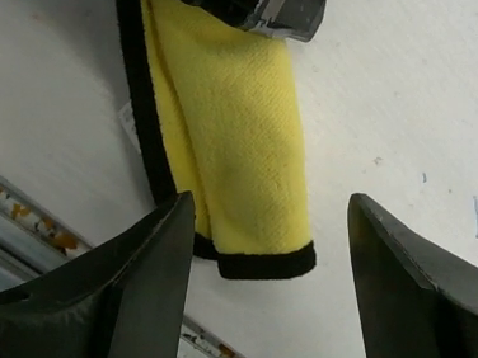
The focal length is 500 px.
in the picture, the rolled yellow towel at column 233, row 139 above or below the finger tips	Above.
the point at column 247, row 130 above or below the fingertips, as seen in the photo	Above.
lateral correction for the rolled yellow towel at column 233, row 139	Left by 0.6 inches.
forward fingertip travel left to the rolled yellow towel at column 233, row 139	1.7 inches.
